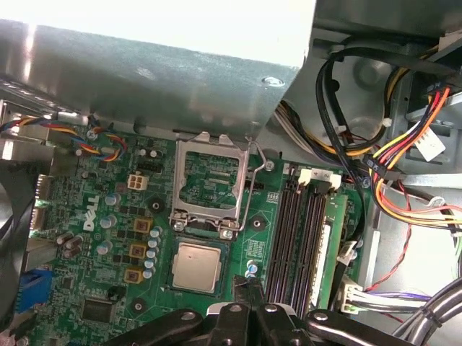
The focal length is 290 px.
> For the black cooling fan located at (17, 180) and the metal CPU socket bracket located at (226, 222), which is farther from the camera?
metal CPU socket bracket
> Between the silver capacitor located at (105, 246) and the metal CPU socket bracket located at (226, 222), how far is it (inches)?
3.6
